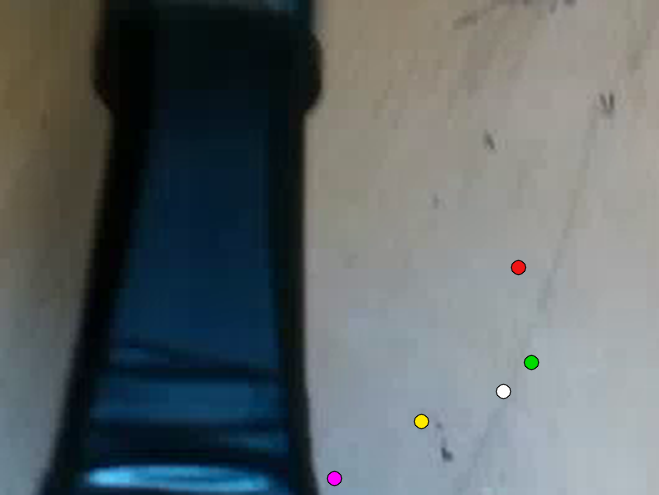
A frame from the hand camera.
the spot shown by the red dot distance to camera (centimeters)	34.5
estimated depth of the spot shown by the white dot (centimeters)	33.1
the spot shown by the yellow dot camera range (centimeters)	32.8
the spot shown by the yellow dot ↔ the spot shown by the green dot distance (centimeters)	2.8
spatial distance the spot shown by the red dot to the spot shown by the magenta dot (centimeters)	6.6
